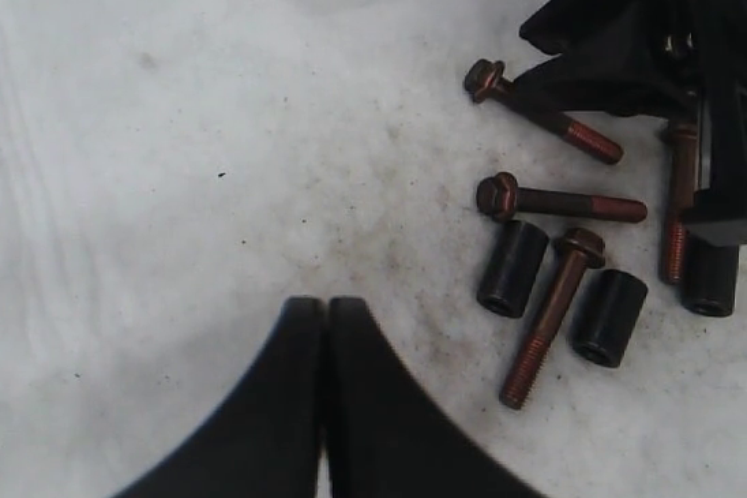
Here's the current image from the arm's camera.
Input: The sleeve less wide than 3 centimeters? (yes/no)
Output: Yes.
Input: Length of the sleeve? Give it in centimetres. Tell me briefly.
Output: close to 3.6 centimeters
